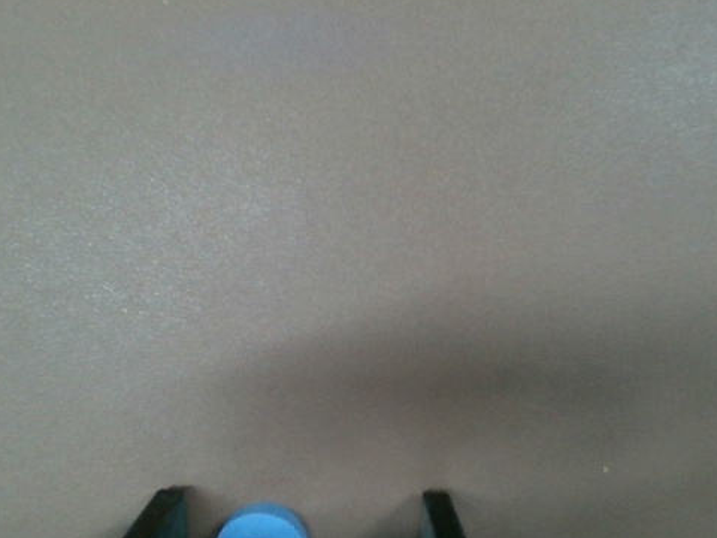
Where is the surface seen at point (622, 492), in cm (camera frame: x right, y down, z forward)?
(7.0, 6.0, 15.1)

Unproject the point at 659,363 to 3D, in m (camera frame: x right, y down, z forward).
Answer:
(0.080, 0.025, 0.154)

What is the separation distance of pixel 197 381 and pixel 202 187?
2.05 inches

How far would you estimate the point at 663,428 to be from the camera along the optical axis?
0.501ft

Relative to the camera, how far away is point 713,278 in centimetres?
15.6

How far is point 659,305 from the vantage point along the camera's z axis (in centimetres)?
15.5

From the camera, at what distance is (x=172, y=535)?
5.46 inches

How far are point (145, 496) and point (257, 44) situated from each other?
0.411 feet

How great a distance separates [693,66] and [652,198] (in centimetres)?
3.7

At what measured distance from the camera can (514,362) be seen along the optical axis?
0.504 ft

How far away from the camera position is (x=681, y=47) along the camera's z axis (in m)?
0.16

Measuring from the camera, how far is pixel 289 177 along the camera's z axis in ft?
0.51

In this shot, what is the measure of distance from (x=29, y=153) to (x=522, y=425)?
15.2cm

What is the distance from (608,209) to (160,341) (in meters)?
0.12

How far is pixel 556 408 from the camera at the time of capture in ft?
0.50

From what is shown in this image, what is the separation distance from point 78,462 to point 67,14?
12.1 cm

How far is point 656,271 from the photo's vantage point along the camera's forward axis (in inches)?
6.14

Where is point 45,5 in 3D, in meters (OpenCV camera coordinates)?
(-0.085, -0.072, 0.159)
